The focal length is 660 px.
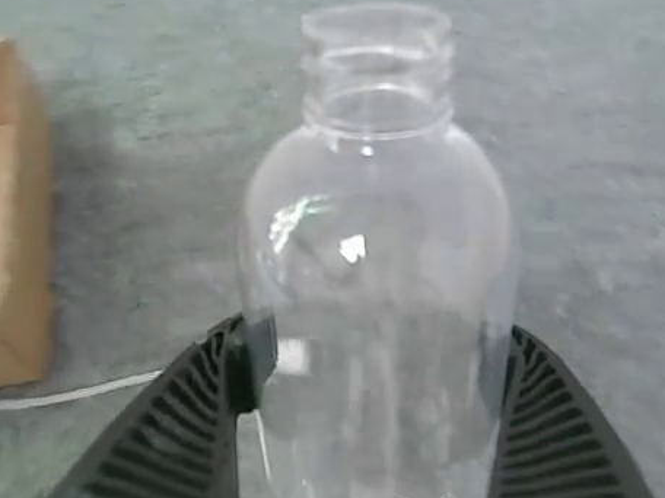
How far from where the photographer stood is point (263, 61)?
38.5 centimetres

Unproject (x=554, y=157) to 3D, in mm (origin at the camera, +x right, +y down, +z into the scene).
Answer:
(117, -48, 335)

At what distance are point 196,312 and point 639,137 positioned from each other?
9.64 inches

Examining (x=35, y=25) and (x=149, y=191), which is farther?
(x=35, y=25)

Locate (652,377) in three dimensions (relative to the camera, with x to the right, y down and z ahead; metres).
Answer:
(0.135, 0.055, 0.271)

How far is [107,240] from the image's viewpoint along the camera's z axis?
12.75 inches

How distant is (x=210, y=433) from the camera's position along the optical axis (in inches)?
3.97

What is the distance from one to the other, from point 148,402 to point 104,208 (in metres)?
0.249

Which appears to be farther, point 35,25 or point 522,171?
point 35,25

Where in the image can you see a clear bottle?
(378, 236)

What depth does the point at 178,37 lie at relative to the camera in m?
0.399

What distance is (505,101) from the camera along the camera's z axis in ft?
1.178

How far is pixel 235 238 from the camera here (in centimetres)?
31.9

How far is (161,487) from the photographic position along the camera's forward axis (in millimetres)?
89

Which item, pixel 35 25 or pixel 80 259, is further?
pixel 35 25

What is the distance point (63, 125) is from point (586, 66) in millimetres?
295

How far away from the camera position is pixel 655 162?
1.083 ft

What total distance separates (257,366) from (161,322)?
0.595 feet
